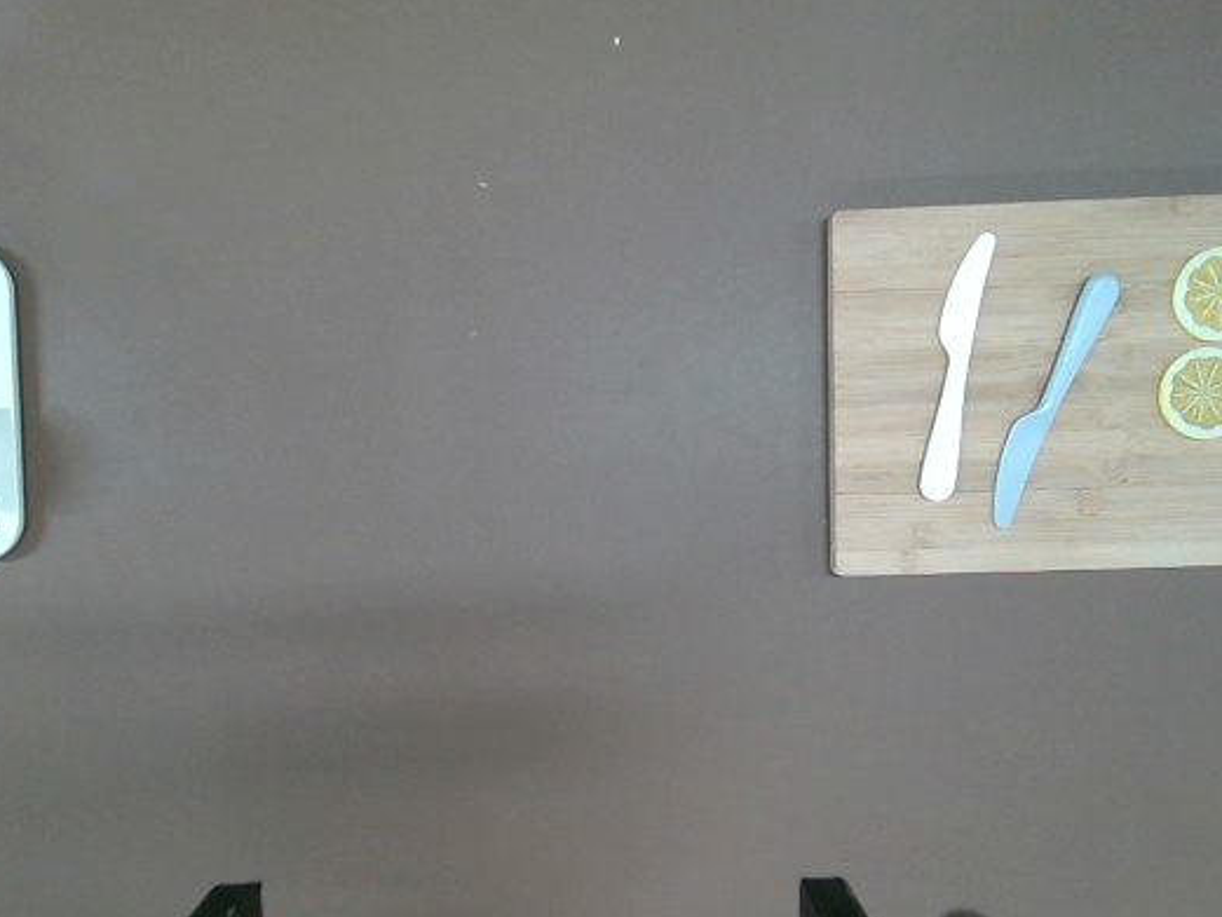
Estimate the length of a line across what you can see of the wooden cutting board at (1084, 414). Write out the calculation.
Real size ≈ 23.7 cm
Endpoints: (1079, 201), (1089, 567)
Size in pixels = √((1089 − 1079)² + (567 − 201)²) = 366 px
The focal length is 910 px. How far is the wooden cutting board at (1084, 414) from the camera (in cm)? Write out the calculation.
Distance from the camera = focal length × real size ÷ size in pixels = 910 × 23.7 ÷ 366 = 58.9 cm
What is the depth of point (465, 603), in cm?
63.2
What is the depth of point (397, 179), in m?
0.604
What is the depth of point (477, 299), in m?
0.610
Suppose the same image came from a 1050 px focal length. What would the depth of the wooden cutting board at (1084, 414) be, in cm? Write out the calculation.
Distance from the camera = focal length × real size ÷ size in pixels = 1050 × 23.7 ÷ 366 = 68.0 cm
